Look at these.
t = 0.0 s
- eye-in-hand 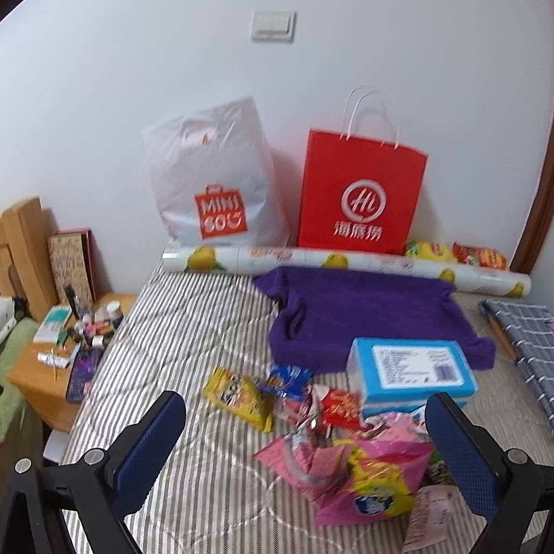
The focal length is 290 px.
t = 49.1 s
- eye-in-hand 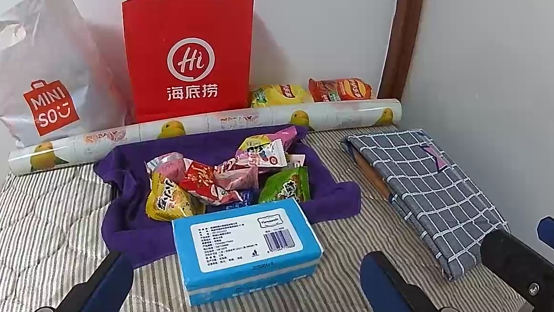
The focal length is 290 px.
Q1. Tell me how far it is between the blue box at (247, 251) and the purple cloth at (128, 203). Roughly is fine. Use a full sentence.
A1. As the crow flies, the blue box at (247, 251) to the purple cloth at (128, 203) is 8 inches.

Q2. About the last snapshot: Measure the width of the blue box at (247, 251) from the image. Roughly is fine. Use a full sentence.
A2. To fit around the blue box at (247, 251), the fingers should spread 4 inches.

